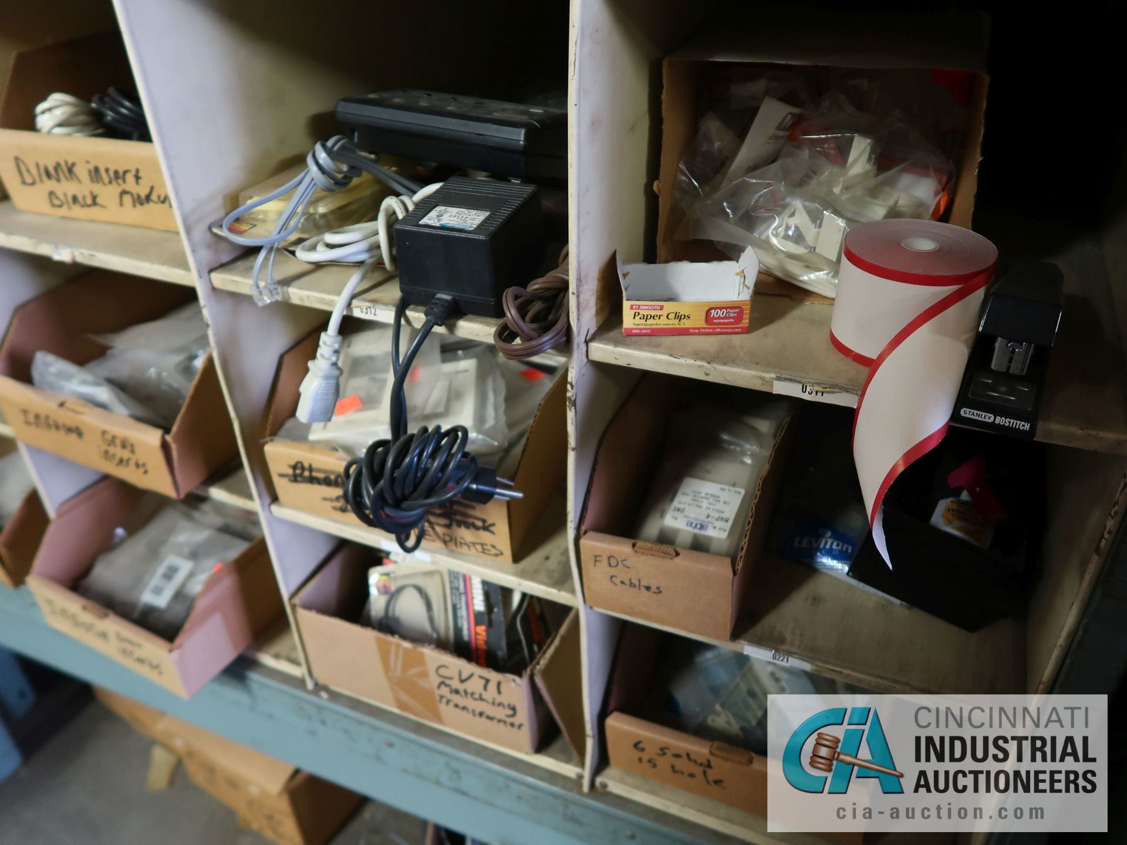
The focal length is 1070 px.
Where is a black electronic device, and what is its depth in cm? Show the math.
Location: (461, 132)
Edges: (337, 114), (564, 148)
Size in the image = √((564 - 337)² + (148 - 114)²) = 230 px
Real size ≈ 14.0 cm
Depth = focal length × real size / size in the image = 1070 × 14.0 / 230 = 65.1 cm
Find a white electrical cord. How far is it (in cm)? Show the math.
Location: (346, 252)
Edges: (301, 421), (387, 197)
Size in the image = √((387 - 301)² + (421 - 197)²) = 240 px
Real size ≈ 14.5 cm
Depth = focal length × real size / size in the image = 1070 × 14.5 / 240 = 64.6 cm
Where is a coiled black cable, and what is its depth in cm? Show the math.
Location: (409, 455)
Edges: (400, 548), (438, 296)
Size in the image = √((438 - 400)² + (548 - 296)²) = 255 px
Real size ≈ 15.2 cm
Depth = focal length × real size / size in the image = 1070 × 15.2 / 255 = 63.8 cm
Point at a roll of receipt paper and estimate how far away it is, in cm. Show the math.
Location: (907, 338)
Edges: (884, 558), (924, 220)
Size in the image = √((924 - 884)² + (558 - 220)²) = 340 px
Real size ≈ 16.9 cm
Depth = focal length × real size / size in the image = 1070 × 16.9 / 340 = 53.2 cm
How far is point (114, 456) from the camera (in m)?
0.794
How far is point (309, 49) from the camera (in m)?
0.710
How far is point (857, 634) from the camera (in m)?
0.673
